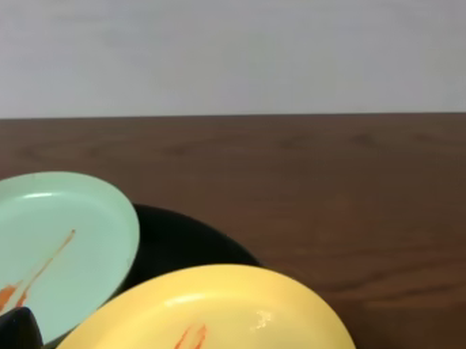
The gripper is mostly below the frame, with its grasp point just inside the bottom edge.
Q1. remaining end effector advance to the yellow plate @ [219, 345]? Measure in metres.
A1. It's 0.129 m.

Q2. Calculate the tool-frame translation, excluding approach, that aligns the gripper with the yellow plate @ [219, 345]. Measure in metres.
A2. It's 0.016 m left and 0.136 m down.

